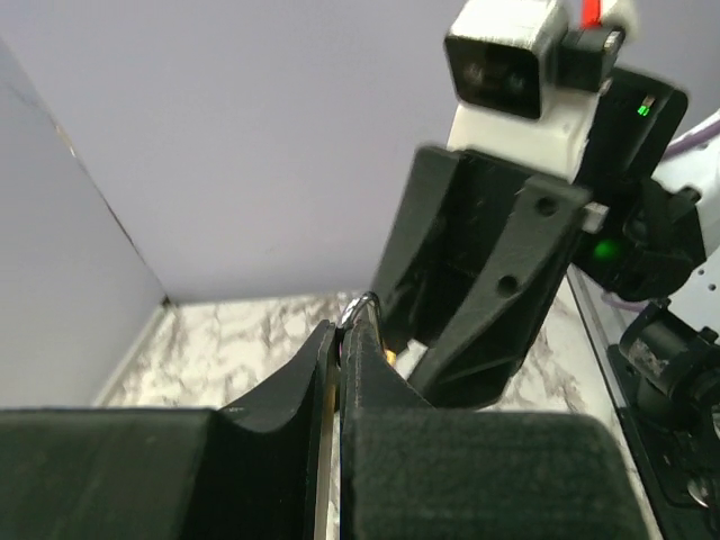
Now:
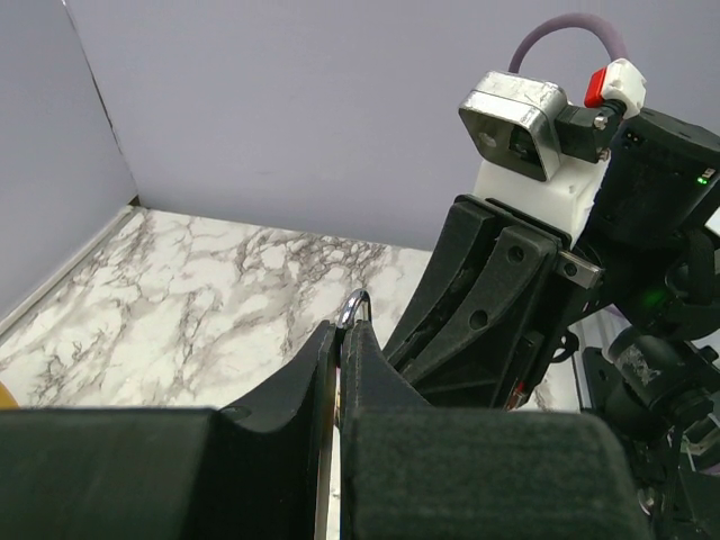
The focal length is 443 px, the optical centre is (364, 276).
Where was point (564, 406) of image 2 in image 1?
[595, 409]
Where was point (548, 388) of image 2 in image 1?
[579, 395]
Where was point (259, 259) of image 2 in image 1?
[282, 330]
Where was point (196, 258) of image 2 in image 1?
[226, 342]
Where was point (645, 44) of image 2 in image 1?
hidden
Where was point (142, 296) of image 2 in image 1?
[185, 389]
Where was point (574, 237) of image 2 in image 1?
moved
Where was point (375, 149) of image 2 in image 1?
[363, 205]
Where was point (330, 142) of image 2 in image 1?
[322, 209]
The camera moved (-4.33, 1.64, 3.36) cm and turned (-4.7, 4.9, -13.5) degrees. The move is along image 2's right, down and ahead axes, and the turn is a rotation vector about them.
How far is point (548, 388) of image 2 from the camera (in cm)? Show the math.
In image 1: (579, 395)
Lens distortion: small
Without the rotation = (579, 395) rotated by (4.7, -4.9, 13.5) degrees = (503, 393)
Parallax in x = 503 - 548 = -45 px
Pixels from centre = 503 - 364 = 139 px
Depth = (focal length × move right - pixels from centre × move ahead) / parallax = (443 × (-4.33) - 139 × 3.36) / (-45) = (-1918.19 - 467.04) / (-45) = -2385.23 / (-45) = 53.0 cm
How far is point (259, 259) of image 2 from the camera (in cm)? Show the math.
In image 1: (282, 330)
Lens distortion: small
Without the rotation = (282, 330) rotated by (4.7, -4.9, 13.5) degrees = (237, 269)
Parallax in x = 237 - 259 = -22 px
Pixels from centre = 237 - 364 = -127 px
Depth = (focal length × move right - pixels from centre × move ahead) / parallax = (443 × (-4.33) - (-127) × 3.36) / (-22) = (-1918.19 - (-426.72)) / (-22) = -1491.47 / (-22) = 67.8 cm
